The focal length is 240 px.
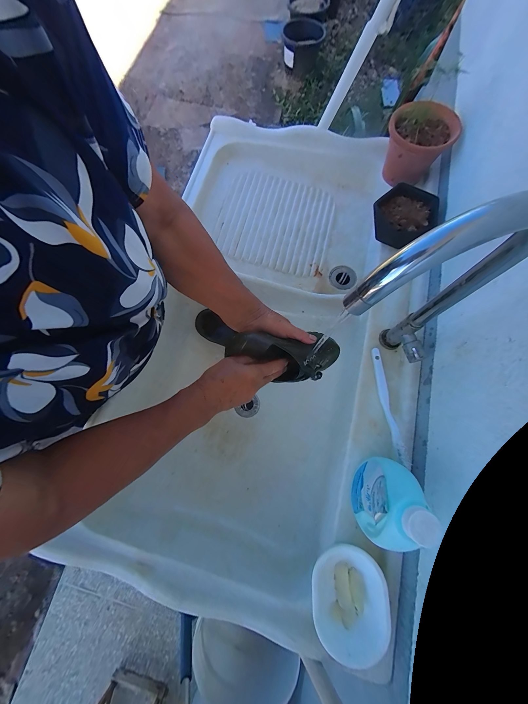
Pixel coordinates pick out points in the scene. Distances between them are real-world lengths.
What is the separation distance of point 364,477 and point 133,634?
1.329 m

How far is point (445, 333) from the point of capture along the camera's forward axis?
1.267 ft

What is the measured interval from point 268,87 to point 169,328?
7.846ft

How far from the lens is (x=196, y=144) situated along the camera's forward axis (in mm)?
1912

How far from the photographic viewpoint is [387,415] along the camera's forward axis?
425 mm

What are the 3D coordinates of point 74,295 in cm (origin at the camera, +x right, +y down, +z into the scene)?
(-14.9, -4.4, 19.2)

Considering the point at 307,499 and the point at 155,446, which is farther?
the point at 307,499

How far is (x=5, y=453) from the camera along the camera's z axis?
204 mm

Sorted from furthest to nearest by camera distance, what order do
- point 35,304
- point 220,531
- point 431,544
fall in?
point 220,531 > point 431,544 > point 35,304

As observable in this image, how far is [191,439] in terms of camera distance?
0.649 m

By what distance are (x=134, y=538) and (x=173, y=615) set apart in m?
0.930

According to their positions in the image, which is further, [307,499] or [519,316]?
[307,499]

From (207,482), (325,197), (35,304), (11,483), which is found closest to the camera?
(35,304)

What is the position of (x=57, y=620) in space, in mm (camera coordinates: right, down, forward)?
(-865, 1121, 1019)

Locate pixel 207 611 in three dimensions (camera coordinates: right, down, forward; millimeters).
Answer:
(-83, 379, 356)

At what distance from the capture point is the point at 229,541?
1.577 ft

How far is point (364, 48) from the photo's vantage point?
0.584 m

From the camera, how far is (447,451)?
324 mm

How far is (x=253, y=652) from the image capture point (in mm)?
796

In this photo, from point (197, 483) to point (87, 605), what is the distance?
1063 mm

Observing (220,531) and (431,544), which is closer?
(431,544)

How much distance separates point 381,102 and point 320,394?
2.486 metres

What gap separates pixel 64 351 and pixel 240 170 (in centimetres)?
67.8
